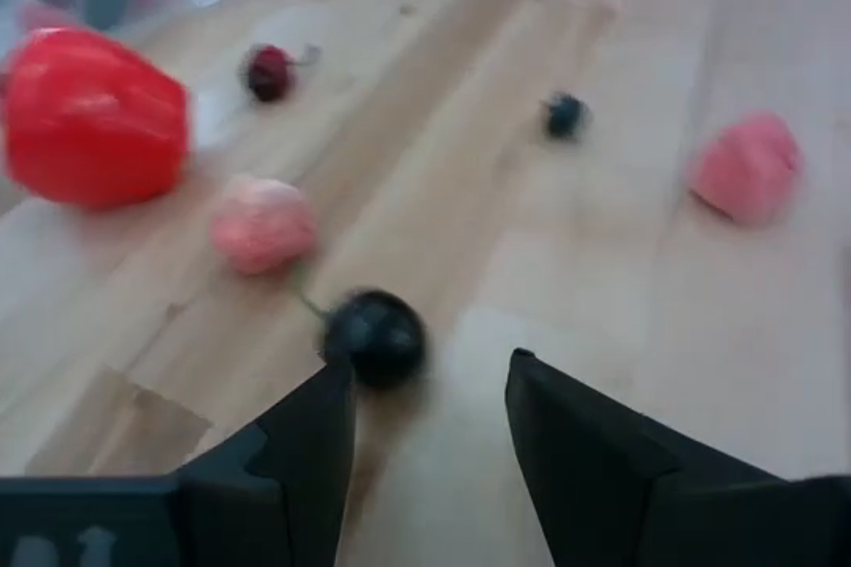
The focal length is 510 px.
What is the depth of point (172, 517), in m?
0.036
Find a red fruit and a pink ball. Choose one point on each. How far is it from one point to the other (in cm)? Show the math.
Red fruit: at (89, 107), depth ≈ 15.2 cm
Pink ball: at (747, 167), depth ≈ 14.3 cm
Offset in the image plane ≈ 19.3 cm
Depth offset = 15.2 - 14.3 = 0.9 cm
Straight-line distance = sqrt(offset in the image plane^2 + depth offset^2) = sqrt(19.3^2 + 0.9^2) = 19.3 cm
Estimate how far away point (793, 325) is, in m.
0.127
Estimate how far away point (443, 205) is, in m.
0.169
